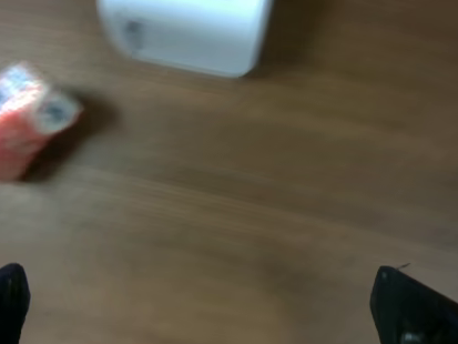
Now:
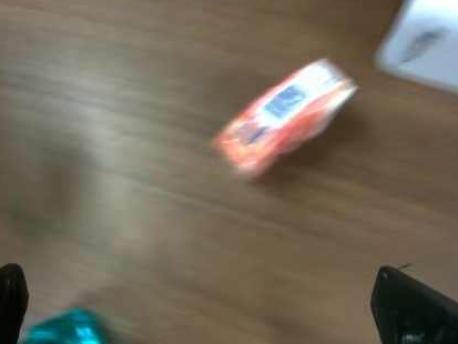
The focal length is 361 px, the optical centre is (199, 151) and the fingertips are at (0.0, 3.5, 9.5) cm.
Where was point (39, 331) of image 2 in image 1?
out of view
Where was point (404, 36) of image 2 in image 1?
[115, 26]
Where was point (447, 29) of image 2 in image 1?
[143, 17]
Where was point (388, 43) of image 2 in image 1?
[109, 34]
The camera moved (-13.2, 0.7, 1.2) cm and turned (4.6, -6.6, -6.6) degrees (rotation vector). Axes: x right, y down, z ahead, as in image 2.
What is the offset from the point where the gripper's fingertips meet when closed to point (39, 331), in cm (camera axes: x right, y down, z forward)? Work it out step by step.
In image 1: out of view, so can't triangulate
Depth ≈ 17.1 cm
Right of the camera = (x − centre x) × depth / focal length = (39 − 199) × 17.1 / 361 = -7.6 cm
Down from the camera = (y − centre y) × depth / focal length = (331 − 151) × 17.1 / 361 = 8.5 cm
Offset = (right, down, depth) − fingertips = (-7.6, 8.5, 17.1) − (0.0, 3.5, 9.5) = (-7.6, 5.0, 7.6) cm
Between the fingers? no
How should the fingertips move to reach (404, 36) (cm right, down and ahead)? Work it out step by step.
In image 1: (115, 26)
Lens distortion: small
Without the rotation = (115, 26) rotated by (-4.6, 6.6, 6.6) degrees = (172, 53)
Parallax in x = 172 − 404 = -232 px
Pixels from centre = 172 − 199 = -27 px
Depth = (focal length × move right − pixels from centre × move ahead) / parallax = (361 × (-13.2) − (-27) × 1.2) / (-232) = (-4765.2 − (-32.4)) / (-232) = -4732.8 / (-232) = 20.4 cm
Right of the camera ≈ 11.7 cm
Down from the camera ≈ -6.6 cm
Offset = (right, down, depth) − fingertips = (11.7, -6.6, 20.4) − (0.0, 3.5, 9.5) = (11.7, -10.1, 10.9) cm
Between the fingers? no
